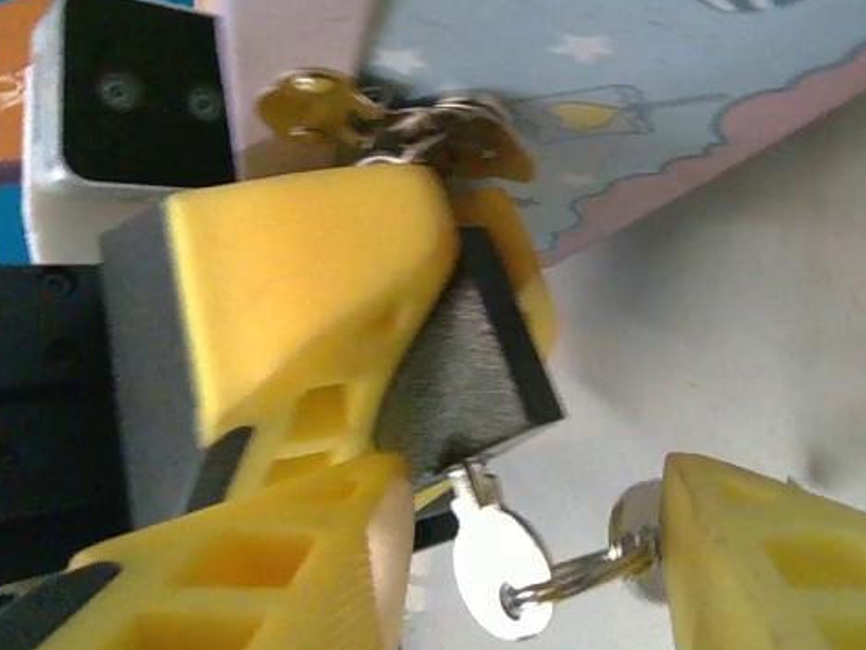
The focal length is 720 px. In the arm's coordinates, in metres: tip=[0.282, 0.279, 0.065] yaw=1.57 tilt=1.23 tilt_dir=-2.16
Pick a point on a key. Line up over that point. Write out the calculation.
Key: pixel (499, 557)
Going straight down, the gripper lands at: (536, 489)
Gap right in the picture ≈ 0.000 m
Gap up in the picture ≈ -0.008 m
Picture right, in the arm's axes = (cos(yaw), sin(yaw)) = (cos(1.57), sin(1.57)) = (0.001, 1.000)
Picture up, in the arm's axes = (-sin(yaw), cos(yaw)) = (-1.000, 0.001)
Move = gap right × picture right + gap up × picture up = 0.000 × (0.001, 1.000) + (-0.008) × (-1.000, 0.001) = (0.008, 0.000) m
New position = tip + move = (0.282, 0.279) + (0.008, 0.000) = (0.290, 0.279) m
Distance to move = √(0.008² + 0.000²) = 0.008 m
Lined up before moving (within 0.02 m)? 0.008 < 0.02, so yes
